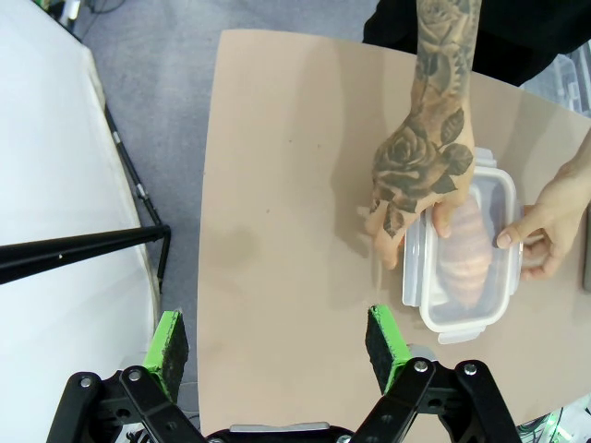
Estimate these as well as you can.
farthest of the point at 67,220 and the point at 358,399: point at 67,220
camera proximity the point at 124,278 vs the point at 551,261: point at 551,261
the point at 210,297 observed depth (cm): 38.1
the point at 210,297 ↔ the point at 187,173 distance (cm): 103.4
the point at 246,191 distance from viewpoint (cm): 38.1
